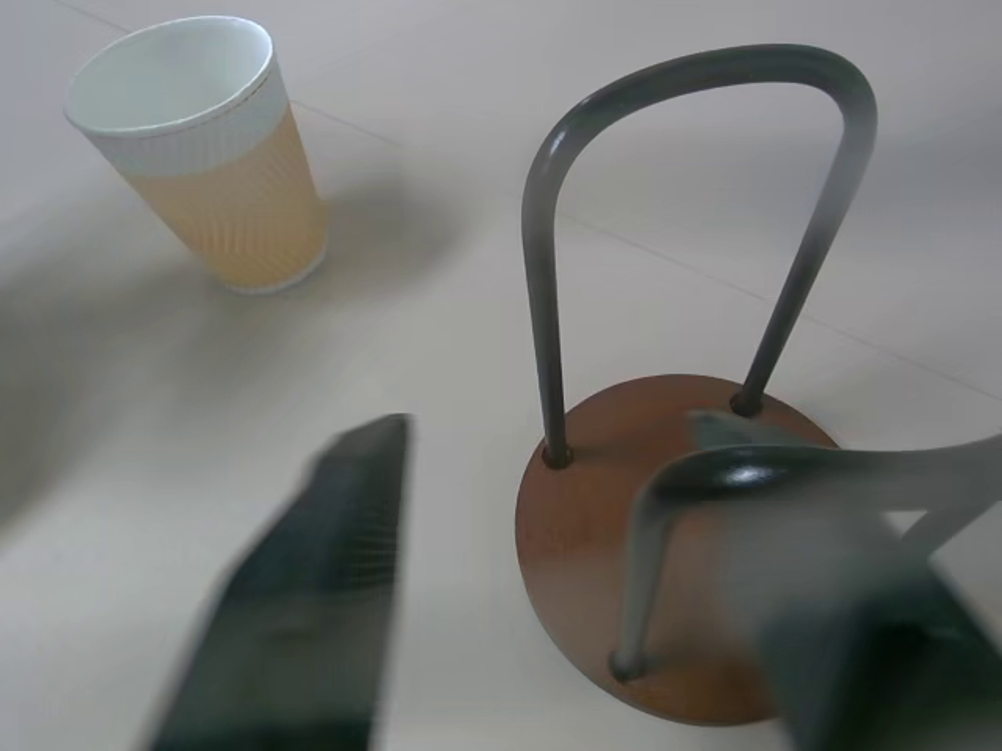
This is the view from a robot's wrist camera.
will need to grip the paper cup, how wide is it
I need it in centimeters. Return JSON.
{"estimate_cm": 6.8}

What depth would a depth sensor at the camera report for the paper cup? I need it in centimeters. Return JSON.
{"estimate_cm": 23.3}

